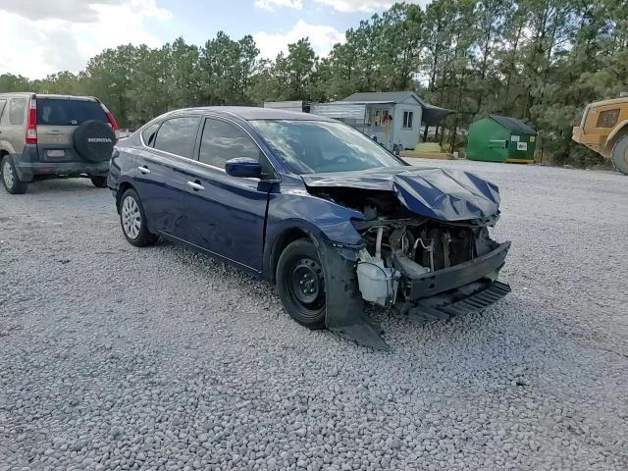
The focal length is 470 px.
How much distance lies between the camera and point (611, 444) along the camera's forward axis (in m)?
2.44

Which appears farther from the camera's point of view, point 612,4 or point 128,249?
point 612,4

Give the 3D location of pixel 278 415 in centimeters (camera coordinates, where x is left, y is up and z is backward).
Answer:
(20, -100, -261)

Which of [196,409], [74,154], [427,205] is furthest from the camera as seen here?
[74,154]

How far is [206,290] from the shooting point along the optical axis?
4.38m

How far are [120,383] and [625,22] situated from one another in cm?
3169

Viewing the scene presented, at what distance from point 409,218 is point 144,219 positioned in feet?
10.7

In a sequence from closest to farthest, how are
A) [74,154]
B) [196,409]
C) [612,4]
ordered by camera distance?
[196,409] < [74,154] < [612,4]

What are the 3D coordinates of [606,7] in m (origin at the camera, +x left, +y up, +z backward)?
(-18.06, 14.07, -28.94)

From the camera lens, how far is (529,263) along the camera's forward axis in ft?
18.1

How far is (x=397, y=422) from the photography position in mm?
2586

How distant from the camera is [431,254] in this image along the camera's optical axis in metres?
3.62

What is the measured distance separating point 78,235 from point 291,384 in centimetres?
448

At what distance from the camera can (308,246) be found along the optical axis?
3.48 metres

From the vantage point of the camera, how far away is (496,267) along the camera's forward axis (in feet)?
12.9

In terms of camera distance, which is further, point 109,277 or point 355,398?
point 109,277

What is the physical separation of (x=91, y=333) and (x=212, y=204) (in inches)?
58.2

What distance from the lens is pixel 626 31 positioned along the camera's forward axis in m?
25.8

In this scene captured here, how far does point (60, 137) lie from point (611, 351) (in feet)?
29.4

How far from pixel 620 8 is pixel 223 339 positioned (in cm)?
3365

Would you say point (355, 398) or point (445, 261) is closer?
point (355, 398)

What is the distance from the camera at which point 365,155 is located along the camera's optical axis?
14.9ft

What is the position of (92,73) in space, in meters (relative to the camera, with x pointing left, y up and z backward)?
(29.70, 21.80, -63.00)
